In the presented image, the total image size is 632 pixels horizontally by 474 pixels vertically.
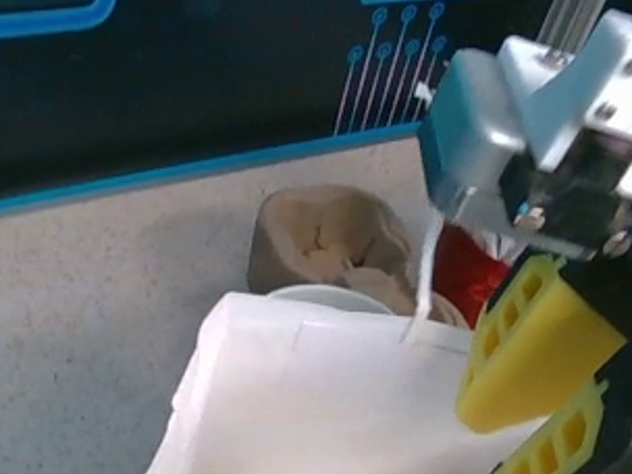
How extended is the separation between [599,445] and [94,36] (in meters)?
0.575

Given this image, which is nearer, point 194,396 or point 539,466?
point 539,466

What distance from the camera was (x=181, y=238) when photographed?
27.55 inches

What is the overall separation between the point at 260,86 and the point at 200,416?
0.546 m

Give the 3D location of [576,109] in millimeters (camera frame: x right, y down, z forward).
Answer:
(47, -23, 153)

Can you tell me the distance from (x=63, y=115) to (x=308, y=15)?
0.246 metres

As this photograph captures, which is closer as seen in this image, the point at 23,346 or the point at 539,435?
the point at 539,435

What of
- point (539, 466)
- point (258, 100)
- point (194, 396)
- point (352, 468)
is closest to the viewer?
point (539, 466)

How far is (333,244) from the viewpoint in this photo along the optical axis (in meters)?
0.625

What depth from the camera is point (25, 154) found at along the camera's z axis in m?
0.692

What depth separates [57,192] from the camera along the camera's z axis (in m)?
0.721

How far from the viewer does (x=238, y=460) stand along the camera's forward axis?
0.334m

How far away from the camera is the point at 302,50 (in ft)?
2.610

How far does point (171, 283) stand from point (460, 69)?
0.501 m

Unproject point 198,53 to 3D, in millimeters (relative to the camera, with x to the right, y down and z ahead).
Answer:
(-105, -162, 730)

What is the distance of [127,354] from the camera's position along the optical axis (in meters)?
0.586

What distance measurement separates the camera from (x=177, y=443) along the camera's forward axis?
250mm

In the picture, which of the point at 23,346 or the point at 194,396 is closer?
the point at 194,396

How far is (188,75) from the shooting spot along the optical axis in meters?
0.739

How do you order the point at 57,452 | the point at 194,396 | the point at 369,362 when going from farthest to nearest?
the point at 57,452, the point at 369,362, the point at 194,396

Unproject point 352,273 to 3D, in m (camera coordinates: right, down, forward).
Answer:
(0.024, 0.025, 0.550)

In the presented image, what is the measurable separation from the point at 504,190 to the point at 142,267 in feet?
1.733

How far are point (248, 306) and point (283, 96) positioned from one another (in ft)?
1.839
